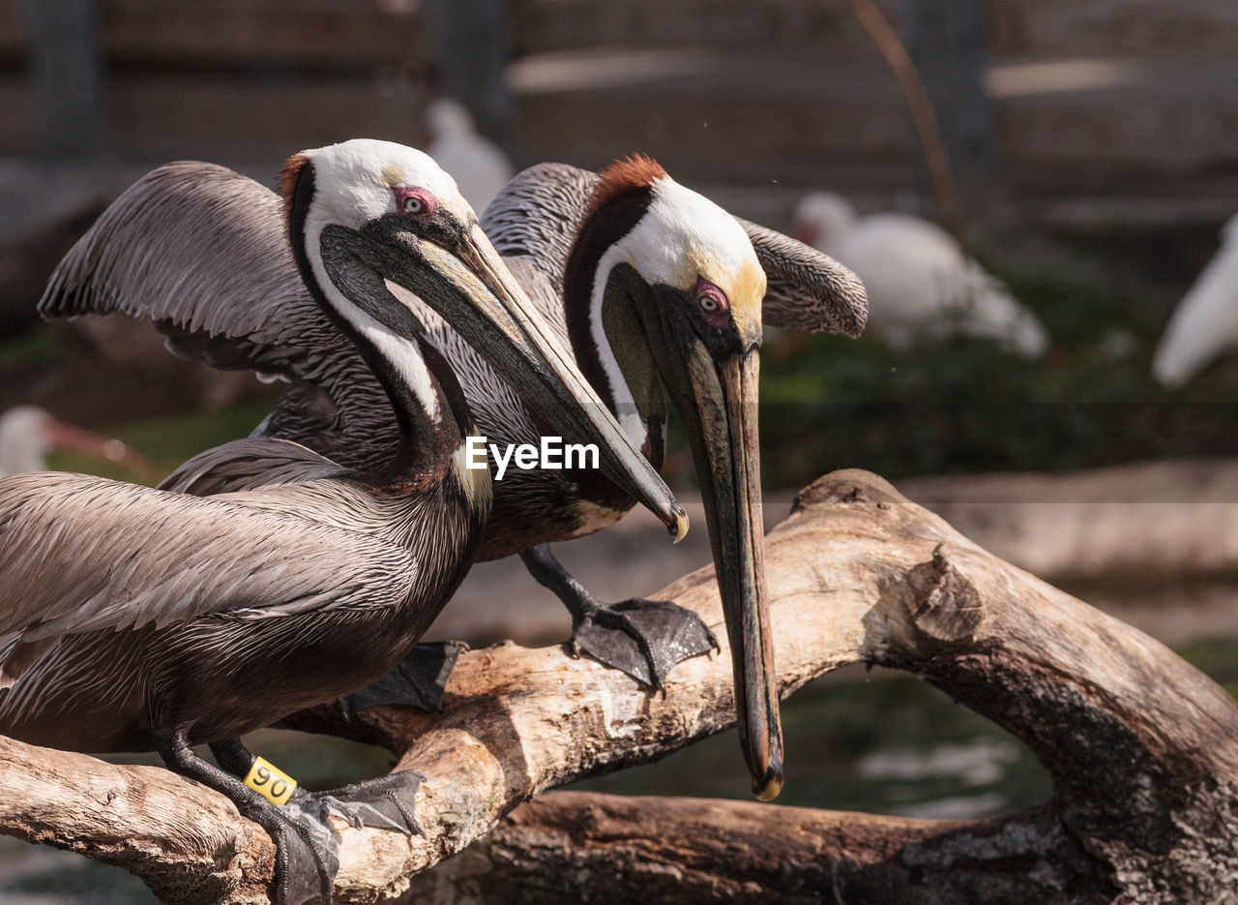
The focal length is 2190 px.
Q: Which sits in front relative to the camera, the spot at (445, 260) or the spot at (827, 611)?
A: The spot at (445, 260)
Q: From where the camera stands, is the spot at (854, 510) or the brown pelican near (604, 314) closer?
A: The brown pelican near (604, 314)
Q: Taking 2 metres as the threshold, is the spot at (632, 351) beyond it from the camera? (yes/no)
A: No
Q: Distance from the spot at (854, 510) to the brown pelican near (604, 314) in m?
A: 0.32 metres
